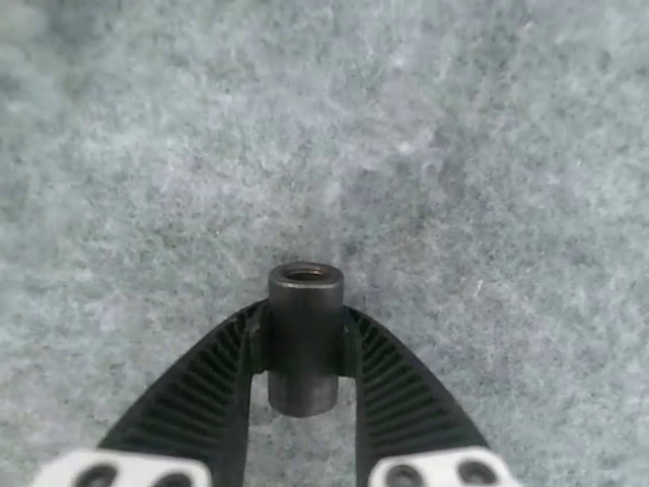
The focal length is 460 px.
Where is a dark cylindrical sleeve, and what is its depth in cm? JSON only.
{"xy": [303, 335], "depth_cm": 11.1}
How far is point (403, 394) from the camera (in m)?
0.093
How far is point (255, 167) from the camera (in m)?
0.124
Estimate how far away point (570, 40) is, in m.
0.126
